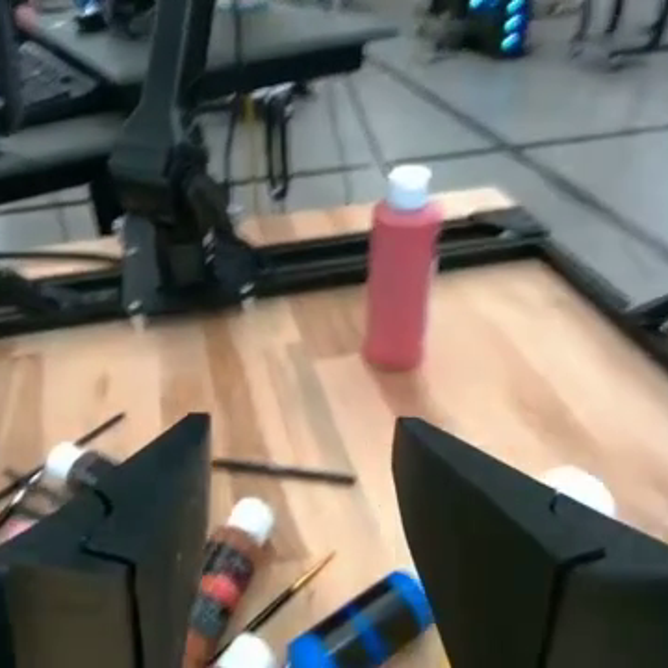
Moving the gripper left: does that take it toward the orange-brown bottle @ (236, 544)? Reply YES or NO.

YES

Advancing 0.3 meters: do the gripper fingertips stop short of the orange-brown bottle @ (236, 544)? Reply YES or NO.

NO

